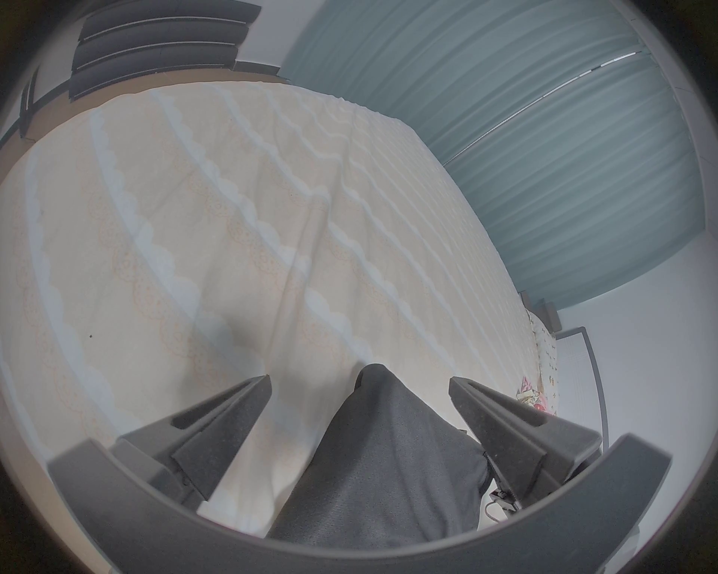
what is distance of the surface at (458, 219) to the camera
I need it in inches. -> Approximately 23.1 in.
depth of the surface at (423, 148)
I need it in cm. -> Estimated at 79.4 cm.
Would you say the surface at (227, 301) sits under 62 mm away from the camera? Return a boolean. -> False
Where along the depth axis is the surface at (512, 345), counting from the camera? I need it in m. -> That's 0.543 m.
